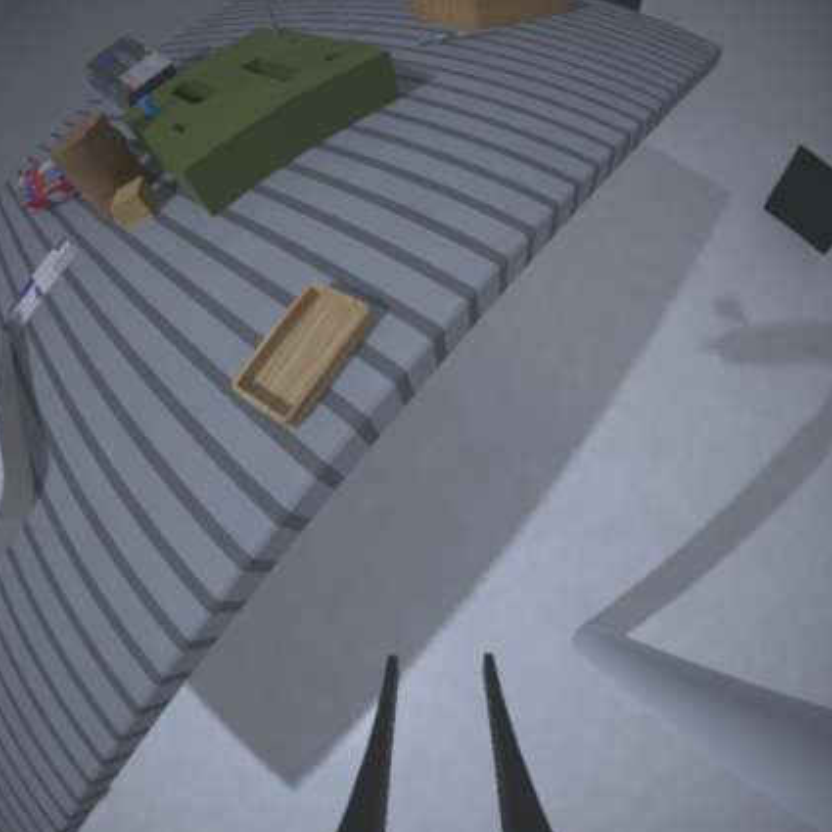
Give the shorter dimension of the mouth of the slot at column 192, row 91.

About 0.024 metres

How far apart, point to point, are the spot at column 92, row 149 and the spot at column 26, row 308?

About 0.147 metres

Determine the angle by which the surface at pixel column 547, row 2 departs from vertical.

About 0 deg

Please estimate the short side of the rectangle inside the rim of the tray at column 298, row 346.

About 0.033 metres

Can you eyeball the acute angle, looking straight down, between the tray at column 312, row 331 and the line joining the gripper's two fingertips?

About 56 deg

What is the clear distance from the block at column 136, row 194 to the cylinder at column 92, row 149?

About 0.008 metres

